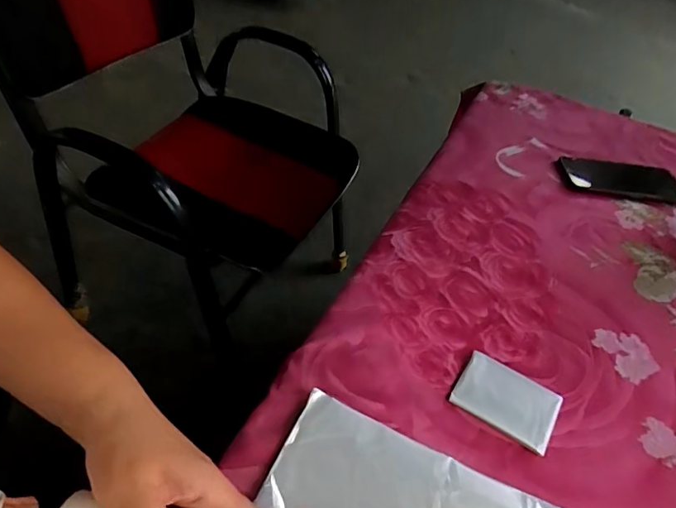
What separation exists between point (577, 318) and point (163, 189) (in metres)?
0.557

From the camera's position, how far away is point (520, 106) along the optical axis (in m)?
0.783

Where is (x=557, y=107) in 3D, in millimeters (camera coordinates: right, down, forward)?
(356, -235, 793)

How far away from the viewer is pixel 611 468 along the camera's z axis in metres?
0.377

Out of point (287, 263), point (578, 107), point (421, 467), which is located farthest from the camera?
point (287, 263)

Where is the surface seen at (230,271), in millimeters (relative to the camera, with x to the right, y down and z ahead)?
(-179, 31, 783)

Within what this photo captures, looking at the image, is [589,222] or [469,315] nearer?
[469,315]

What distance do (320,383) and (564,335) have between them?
0.252 metres

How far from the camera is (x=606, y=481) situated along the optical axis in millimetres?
369

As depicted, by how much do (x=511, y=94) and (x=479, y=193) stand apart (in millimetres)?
286

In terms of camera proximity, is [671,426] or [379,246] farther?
[379,246]

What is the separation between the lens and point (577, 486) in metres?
0.362

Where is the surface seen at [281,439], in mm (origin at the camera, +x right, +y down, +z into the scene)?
(-45, 148, 365)

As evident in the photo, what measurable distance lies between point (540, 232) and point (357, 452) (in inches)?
14.45

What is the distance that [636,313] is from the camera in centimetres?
50.0

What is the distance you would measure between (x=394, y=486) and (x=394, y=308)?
182 millimetres

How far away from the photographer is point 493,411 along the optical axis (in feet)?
1.311

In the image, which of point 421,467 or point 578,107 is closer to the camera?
point 421,467

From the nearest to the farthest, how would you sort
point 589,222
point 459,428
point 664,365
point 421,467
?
point 421,467 → point 459,428 → point 664,365 → point 589,222

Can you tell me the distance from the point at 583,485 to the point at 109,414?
351 millimetres

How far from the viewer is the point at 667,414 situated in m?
0.418

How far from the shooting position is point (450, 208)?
0.592 meters

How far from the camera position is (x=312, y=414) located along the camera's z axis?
37.4cm
